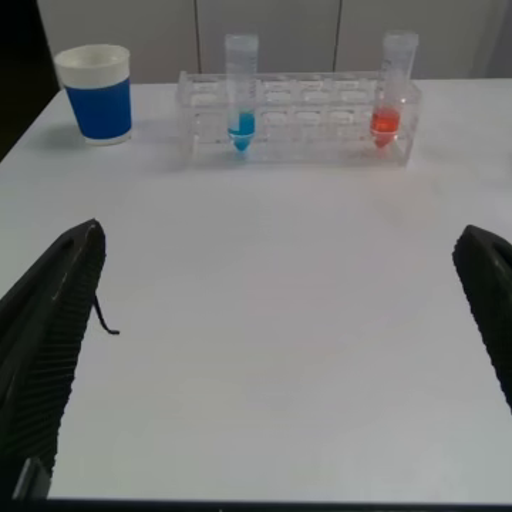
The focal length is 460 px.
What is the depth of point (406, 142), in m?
0.464
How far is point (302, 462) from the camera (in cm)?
24.7
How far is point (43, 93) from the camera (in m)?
2.686
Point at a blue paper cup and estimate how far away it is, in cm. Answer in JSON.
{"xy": [91, 66], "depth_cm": 50.6}
